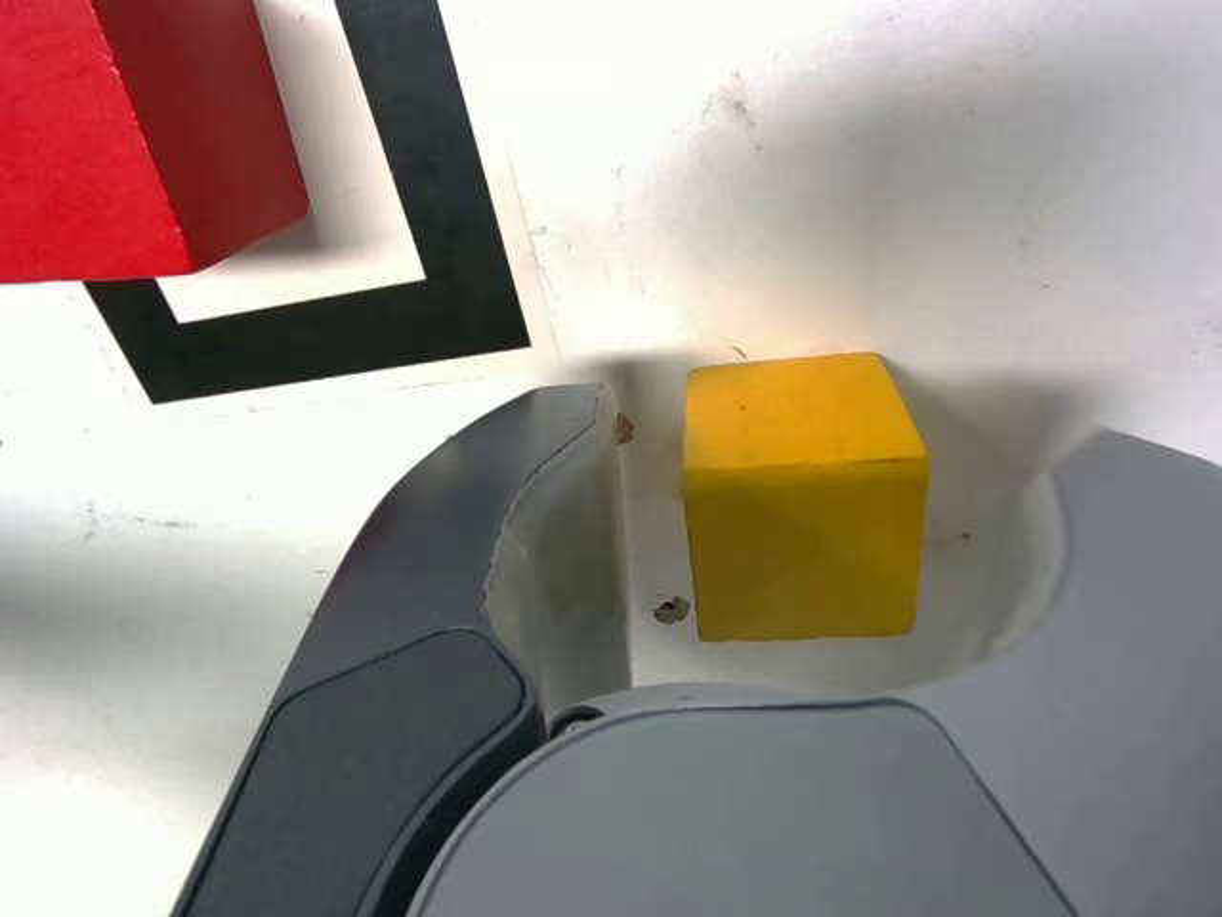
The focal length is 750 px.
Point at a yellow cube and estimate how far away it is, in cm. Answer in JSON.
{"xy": [804, 449], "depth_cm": 12.0}
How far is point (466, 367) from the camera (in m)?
0.165
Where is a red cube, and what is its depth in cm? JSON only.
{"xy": [149, 161], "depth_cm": 10.8}
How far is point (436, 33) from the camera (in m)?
0.130
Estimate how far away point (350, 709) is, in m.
0.069
